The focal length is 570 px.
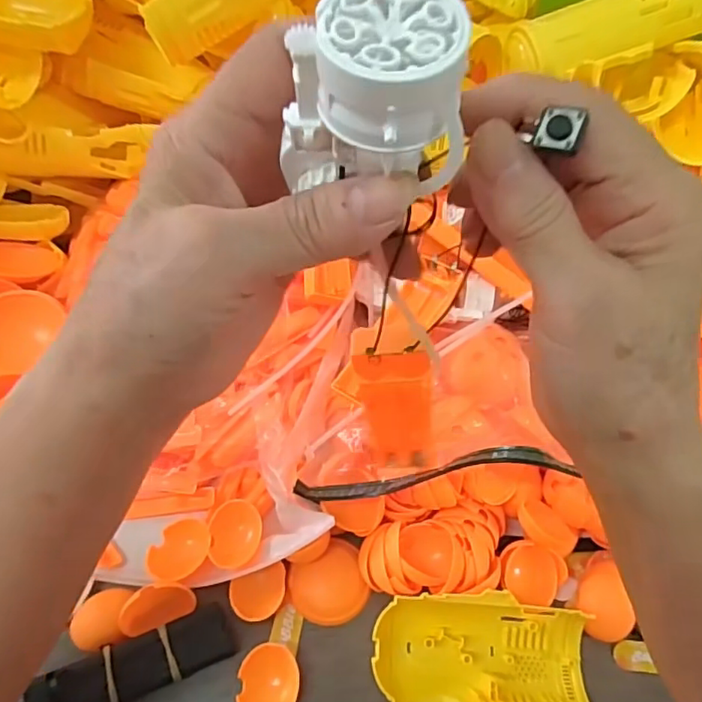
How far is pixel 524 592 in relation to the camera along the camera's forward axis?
0.358m

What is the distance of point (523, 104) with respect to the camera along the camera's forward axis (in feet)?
0.530

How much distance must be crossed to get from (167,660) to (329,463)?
0.478ft

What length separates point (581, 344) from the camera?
156 mm

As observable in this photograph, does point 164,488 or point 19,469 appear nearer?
point 19,469

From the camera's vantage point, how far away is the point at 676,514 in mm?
175

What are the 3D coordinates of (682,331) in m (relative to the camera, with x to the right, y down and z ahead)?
(0.090, -0.005, 0.155)

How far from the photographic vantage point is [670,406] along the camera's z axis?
6.30 inches

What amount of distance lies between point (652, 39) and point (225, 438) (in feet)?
1.206

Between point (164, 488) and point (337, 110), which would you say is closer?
point (337, 110)

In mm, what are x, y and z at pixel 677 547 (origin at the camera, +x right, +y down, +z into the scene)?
(107, 65, 182)

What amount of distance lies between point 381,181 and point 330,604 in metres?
0.288

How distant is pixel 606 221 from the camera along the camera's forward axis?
0.535ft

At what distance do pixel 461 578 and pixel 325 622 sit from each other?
0.090 m

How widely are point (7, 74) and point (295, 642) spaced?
41.0 centimetres

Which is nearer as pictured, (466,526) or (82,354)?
(82,354)

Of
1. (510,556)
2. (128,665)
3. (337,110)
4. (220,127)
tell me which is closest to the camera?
(337,110)

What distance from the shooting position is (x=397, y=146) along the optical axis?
0.461 feet

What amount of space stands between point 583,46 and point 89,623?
0.460 meters

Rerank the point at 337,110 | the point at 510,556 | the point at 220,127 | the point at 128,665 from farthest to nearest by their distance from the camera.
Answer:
the point at 510,556, the point at 128,665, the point at 220,127, the point at 337,110

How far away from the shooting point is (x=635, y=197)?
0.158 meters

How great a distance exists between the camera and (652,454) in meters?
0.164

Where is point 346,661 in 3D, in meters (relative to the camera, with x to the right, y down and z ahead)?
(-0.003, 0.190, 0.339)
